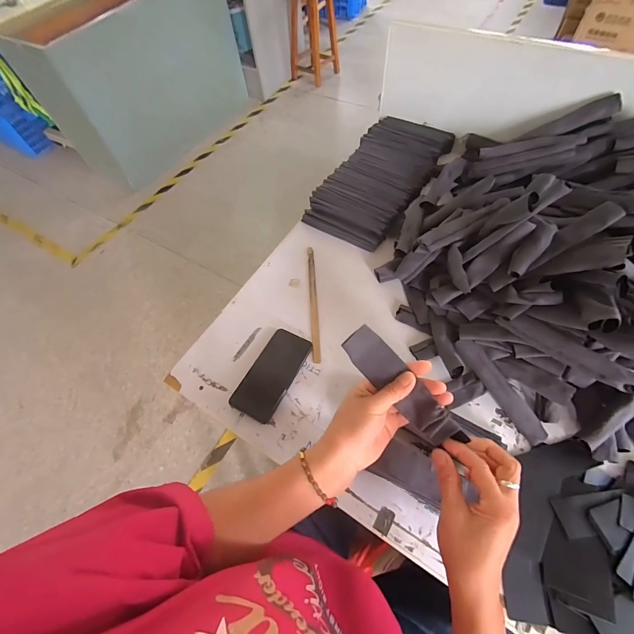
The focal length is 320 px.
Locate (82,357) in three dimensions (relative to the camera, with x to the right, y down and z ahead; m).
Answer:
(-1.134, 0.194, 1.533)

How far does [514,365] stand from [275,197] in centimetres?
152.9

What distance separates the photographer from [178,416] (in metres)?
1.322

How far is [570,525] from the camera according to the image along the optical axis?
42.6 cm

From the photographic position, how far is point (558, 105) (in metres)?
0.681

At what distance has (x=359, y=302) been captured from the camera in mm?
637

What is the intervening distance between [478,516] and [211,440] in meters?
1.159

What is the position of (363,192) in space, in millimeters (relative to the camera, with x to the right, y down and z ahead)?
(104, -279, 710)

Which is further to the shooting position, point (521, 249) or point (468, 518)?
point (521, 249)

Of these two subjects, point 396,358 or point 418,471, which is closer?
point 396,358

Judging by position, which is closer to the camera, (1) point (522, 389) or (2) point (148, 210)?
(1) point (522, 389)

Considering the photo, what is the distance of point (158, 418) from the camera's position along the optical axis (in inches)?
53.01

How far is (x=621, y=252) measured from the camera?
0.413 metres

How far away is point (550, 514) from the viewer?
439mm

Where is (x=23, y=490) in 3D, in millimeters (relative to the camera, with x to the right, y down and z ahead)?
(-1196, 707, 1292)

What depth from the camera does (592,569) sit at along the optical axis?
1.306 feet

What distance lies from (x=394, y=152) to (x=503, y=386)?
0.609 meters

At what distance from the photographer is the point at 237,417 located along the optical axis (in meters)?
0.539

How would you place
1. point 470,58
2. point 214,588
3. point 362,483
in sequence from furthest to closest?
point 470,58
point 362,483
point 214,588

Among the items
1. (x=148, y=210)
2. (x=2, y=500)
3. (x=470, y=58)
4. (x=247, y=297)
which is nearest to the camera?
(x=247, y=297)

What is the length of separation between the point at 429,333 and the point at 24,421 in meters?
1.736

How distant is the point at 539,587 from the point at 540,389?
254 millimetres

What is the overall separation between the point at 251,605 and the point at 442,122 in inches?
39.98
